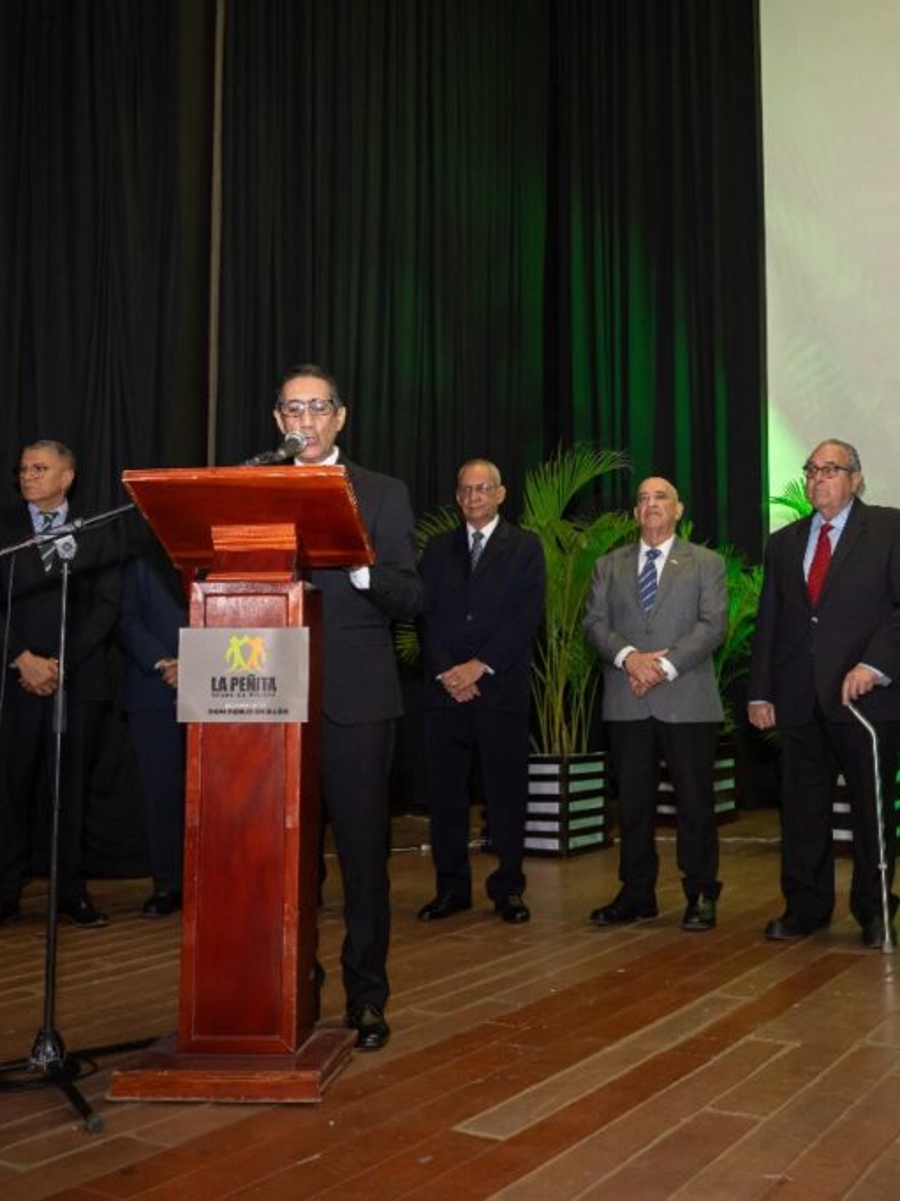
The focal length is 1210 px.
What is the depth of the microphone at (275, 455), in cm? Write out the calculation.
Opposite edges: (250, 466), (299, 435)
Real span parallel to the image plane ≈ 11.0 cm
Span in the image = √((299 - 250)² + (466 - 435)²) = 58 px
Depth = focal length × real span / span in the image = 1210 × 11.0 / 58 = 229.5 cm
